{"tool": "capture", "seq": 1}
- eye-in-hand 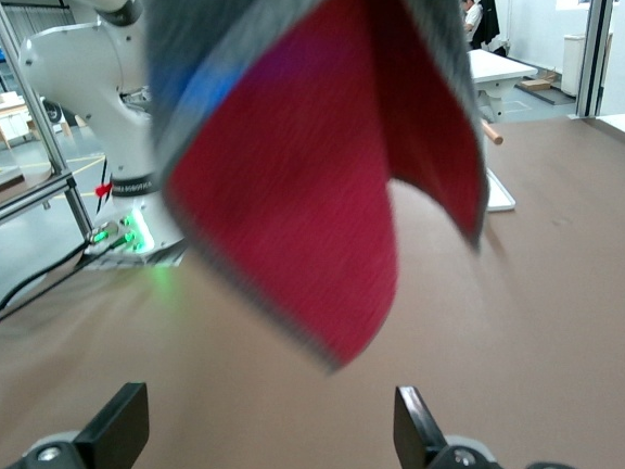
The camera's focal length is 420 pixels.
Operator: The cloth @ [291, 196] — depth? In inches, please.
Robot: about 5.5 inches
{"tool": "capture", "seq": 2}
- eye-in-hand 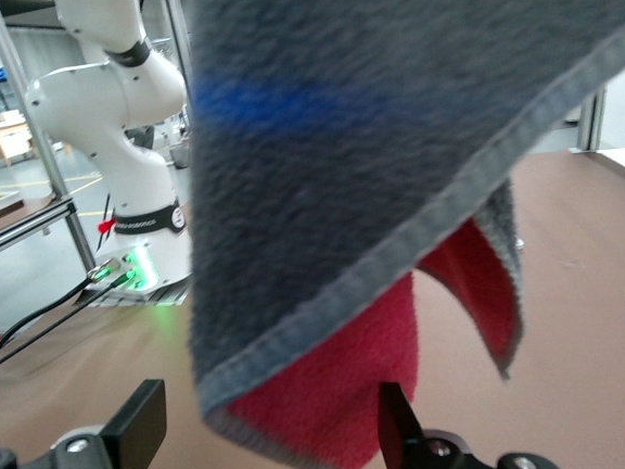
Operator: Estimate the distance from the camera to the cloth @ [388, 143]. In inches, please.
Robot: about 3.2 inches
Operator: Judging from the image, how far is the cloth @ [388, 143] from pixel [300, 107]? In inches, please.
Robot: about 0.7 inches
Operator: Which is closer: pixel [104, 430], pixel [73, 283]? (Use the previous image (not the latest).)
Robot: pixel [104, 430]
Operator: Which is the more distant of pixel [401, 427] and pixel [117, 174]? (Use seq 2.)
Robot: pixel [117, 174]
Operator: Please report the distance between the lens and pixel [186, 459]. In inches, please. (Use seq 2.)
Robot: about 16.8 inches
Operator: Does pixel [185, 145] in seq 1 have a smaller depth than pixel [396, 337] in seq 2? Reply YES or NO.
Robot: YES
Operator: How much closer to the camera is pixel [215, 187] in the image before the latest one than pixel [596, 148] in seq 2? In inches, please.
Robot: 41.9 inches
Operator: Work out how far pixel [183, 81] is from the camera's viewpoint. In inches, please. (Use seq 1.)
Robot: about 4.2 inches
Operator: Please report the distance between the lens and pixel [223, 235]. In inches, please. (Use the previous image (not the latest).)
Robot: about 5.2 inches
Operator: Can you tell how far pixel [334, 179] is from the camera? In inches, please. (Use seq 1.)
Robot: about 5.8 inches
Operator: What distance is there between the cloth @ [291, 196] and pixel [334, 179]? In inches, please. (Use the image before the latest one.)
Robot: about 0.7 inches
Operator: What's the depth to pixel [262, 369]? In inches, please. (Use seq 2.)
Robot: about 3.5 inches
